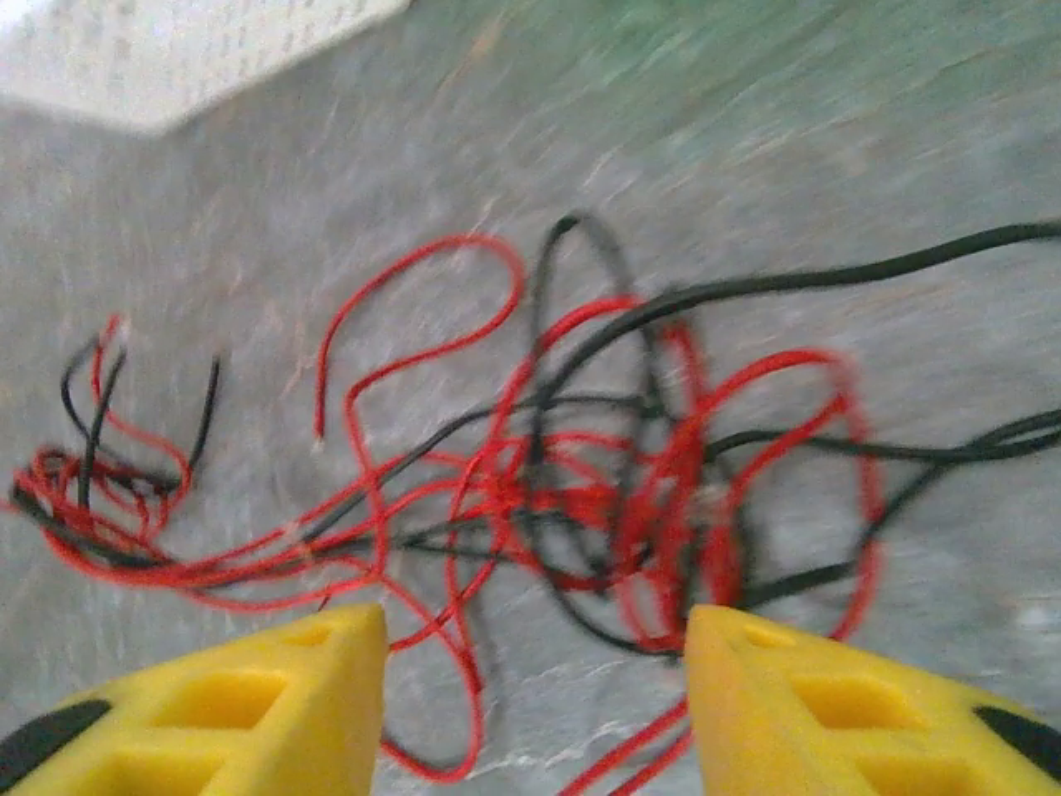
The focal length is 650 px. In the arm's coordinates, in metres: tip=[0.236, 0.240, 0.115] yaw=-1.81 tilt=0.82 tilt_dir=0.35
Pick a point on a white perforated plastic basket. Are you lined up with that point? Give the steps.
White perforated plastic basket: pixel (138, 65)
Where the gripper would land if lowered vertically: (721, 584)
Gap right in the image ≈ -0.232 m
Gap up in the image ≈ 0.215 m
Image right, in the arm's axes = (cos(yaw), sin(yaw)) = (cos(-1.81), sin(-1.81)) = (-0.237, -0.972)
Image up, in the arm's axes = (-sin(yaw), cos(yaw)) = (0.972, -0.237)
Move = gap right × image right + gap up × image up = -0.232 × (-0.237, -0.972) + 0.215 × (0.972, -0.237) = (0.264, 0.175) m
New position = tip + move = (0.236, 0.240) + (0.264, 0.175) = (0.500, 0.415) m
Length of the move = √(0.264² + 0.175²) = 0.317 m
Lined up (within 0.02 m)? 0.317 ≥ 0.02, so no
